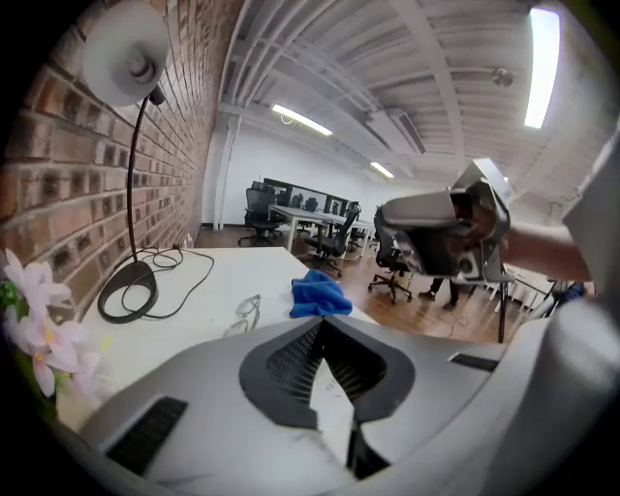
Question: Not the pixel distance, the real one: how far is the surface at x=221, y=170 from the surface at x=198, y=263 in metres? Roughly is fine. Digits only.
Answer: 3.3

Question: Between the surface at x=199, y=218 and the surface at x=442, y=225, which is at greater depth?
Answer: surface at x=199, y=218

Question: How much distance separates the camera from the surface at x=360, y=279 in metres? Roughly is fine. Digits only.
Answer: 2.3

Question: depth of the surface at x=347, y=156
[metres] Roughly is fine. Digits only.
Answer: 4.1

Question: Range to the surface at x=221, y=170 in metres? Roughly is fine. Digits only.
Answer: 2.6

